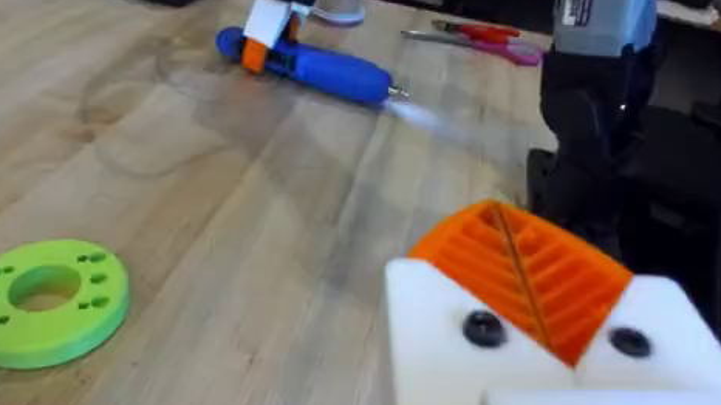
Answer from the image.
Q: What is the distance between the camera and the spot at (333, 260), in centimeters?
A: 41.0 cm.
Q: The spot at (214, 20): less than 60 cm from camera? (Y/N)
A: N.
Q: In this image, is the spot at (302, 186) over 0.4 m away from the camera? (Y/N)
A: Y.
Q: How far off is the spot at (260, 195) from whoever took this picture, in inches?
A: 18.0 in.
